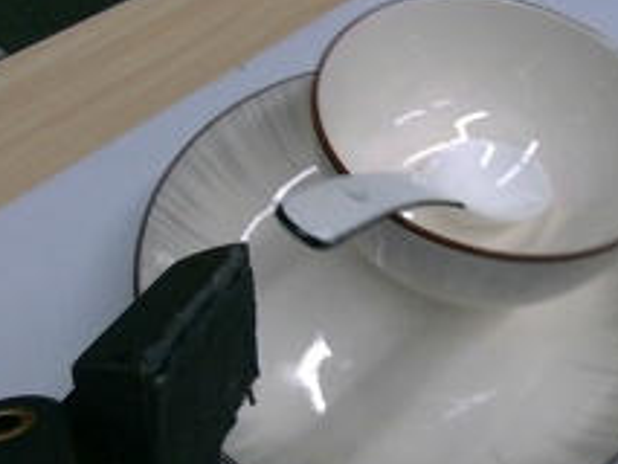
**Question:** the spot at column 108, row 355 vs the spot at column 401, row 378, which is further away
**Answer:** the spot at column 401, row 378

**Question:** Based on this photo, what's the distance between the spot at column 509, row 456 and the spot at column 146, row 375?
**Answer:** 0.154 meters

**Question:** Checking: how far is the spot at column 146, row 375 from my camera right now?
**Answer:** 0.067 meters

